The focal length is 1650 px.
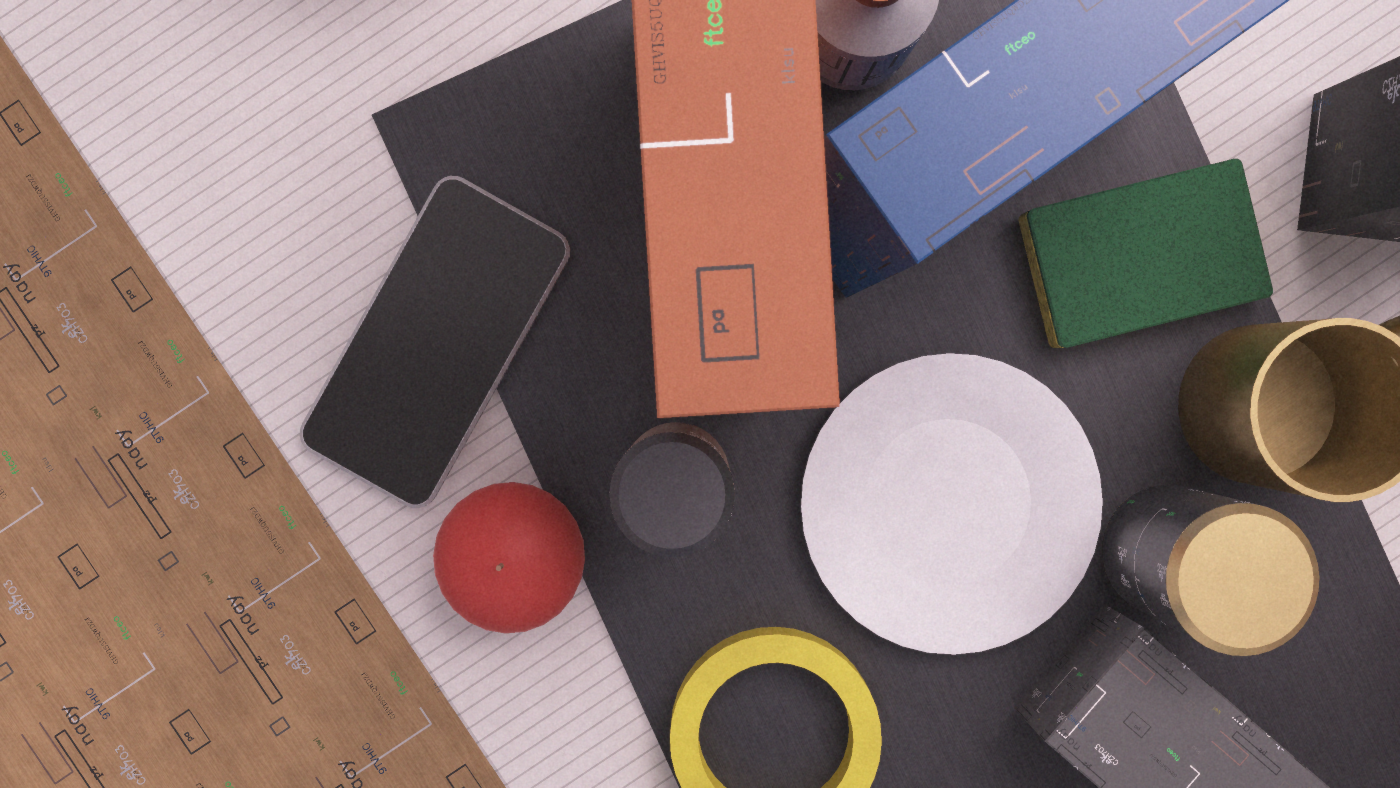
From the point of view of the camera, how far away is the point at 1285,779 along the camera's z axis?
0.755 metres

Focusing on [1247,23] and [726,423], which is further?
[726,423]

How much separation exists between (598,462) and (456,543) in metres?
0.093

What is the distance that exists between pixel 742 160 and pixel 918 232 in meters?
0.084

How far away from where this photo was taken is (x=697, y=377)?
19.66 inches

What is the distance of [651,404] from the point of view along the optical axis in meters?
0.828

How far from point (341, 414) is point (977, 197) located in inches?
15.26

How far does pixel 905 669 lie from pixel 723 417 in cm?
15.7

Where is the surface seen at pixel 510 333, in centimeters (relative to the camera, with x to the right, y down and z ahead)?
(-9.4, -3.0, 81.9)

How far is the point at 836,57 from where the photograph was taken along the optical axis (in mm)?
755

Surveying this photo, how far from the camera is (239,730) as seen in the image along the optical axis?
167.0cm

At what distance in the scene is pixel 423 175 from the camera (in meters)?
0.826

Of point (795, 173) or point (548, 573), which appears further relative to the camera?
point (548, 573)

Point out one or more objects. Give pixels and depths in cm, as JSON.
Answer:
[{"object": "phone", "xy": [434, 342], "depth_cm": 82.0}]

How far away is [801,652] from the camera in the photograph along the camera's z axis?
0.806 m

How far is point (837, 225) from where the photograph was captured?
678mm

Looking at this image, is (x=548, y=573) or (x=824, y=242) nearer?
(x=824, y=242)

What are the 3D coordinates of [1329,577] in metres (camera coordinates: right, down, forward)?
(0.317, 0.092, 0.830)
